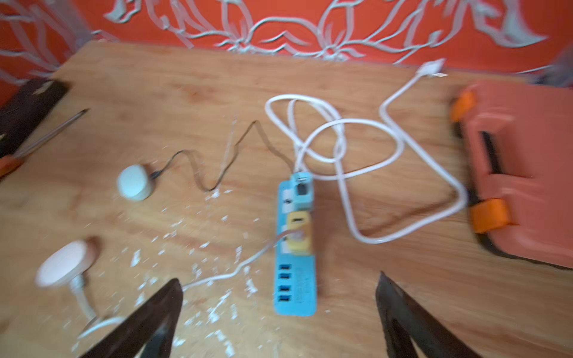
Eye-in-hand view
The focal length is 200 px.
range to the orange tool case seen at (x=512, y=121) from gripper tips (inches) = 16
